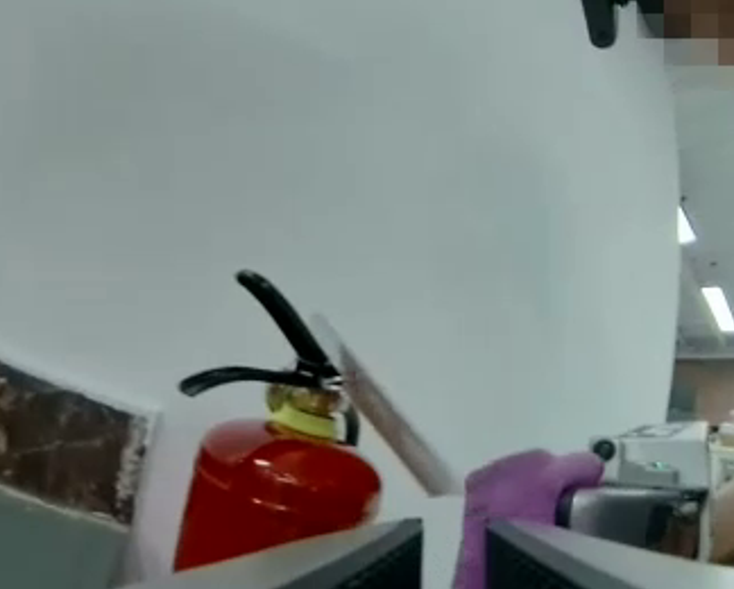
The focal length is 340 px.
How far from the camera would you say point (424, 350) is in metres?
0.37

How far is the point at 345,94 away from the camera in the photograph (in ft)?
1.25

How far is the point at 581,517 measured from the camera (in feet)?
0.33

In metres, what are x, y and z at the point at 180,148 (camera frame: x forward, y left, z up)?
(0.307, 0.173, 0.134)

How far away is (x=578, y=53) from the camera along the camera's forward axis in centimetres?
63.2

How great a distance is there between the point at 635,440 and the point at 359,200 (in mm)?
337

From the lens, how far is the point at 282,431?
206 mm

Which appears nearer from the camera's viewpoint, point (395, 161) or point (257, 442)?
point (257, 442)

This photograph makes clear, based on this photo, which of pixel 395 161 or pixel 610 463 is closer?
pixel 610 463

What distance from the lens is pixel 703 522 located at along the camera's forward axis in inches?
4.38

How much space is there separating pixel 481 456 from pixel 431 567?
0.510ft

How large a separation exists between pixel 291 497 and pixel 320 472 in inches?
0.85

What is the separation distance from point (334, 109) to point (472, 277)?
24.9 cm

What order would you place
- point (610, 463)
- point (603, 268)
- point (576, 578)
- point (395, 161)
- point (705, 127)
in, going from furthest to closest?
point (705, 127) → point (603, 268) → point (395, 161) → point (610, 463) → point (576, 578)

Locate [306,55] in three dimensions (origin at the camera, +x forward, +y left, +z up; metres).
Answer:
(0.369, 0.078, 0.268)

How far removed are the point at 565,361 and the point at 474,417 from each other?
0.658ft

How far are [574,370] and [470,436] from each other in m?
0.23

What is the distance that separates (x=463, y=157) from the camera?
1.422ft

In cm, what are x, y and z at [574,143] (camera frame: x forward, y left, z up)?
(55.4, -36.8, 30.1)

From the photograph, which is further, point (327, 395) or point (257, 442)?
point (327, 395)

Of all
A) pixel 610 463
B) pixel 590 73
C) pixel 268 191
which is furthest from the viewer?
pixel 590 73

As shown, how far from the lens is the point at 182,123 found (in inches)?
12.21

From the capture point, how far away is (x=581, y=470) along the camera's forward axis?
12.0cm
